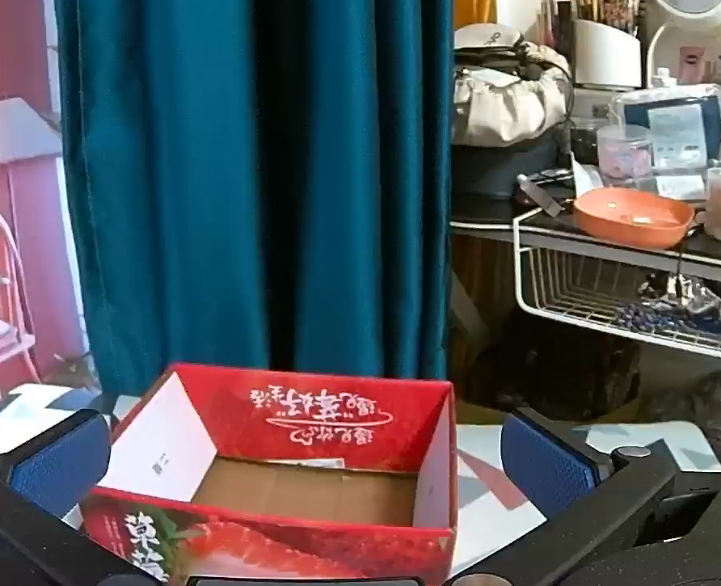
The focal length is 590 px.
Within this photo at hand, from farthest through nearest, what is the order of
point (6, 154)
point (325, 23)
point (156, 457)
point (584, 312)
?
point (6, 154) > point (584, 312) > point (325, 23) > point (156, 457)

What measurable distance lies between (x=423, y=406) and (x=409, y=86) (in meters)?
0.36

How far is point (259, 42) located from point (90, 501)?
490 millimetres

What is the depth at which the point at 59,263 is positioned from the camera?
111.5 cm

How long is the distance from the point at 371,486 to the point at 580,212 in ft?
1.26

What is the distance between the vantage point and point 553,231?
729 millimetres

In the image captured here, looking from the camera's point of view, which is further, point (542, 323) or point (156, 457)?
point (542, 323)

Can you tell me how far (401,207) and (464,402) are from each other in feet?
1.56

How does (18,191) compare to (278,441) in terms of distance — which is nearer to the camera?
(278,441)

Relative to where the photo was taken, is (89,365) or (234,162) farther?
(89,365)

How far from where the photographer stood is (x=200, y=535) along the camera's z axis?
428 millimetres

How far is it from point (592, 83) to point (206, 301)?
0.73 m

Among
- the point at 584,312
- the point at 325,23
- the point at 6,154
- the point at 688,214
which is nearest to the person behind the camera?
the point at 325,23

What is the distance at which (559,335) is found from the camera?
1107 millimetres

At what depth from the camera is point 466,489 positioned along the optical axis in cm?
63.7

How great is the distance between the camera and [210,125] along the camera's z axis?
0.62m

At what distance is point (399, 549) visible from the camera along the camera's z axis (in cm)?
40.8

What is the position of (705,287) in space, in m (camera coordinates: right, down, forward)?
(0.453, -0.004, 0.701)

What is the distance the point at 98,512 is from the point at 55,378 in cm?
83.5

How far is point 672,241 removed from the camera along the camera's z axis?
2.005ft

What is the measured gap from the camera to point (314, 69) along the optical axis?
0.63 metres

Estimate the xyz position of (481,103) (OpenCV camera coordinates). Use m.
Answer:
(0.161, -0.246, 0.754)

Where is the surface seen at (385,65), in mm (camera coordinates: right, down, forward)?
(32, -261, 662)
